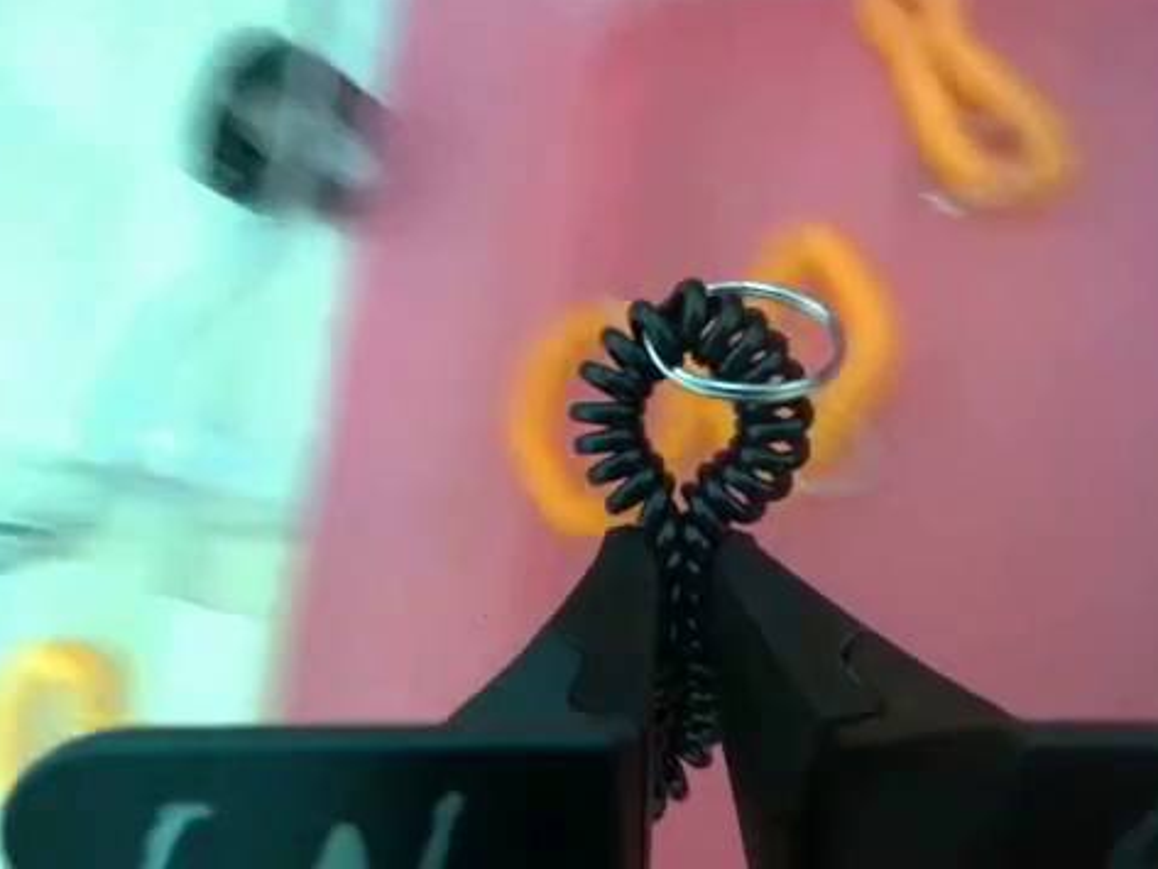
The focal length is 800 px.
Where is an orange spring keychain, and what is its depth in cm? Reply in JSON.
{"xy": [956, 77], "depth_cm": 17.8}
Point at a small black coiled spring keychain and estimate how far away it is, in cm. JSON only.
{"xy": [706, 329], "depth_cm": 10.4}
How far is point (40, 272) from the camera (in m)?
0.28
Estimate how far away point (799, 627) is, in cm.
7.5
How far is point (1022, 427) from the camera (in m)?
0.17
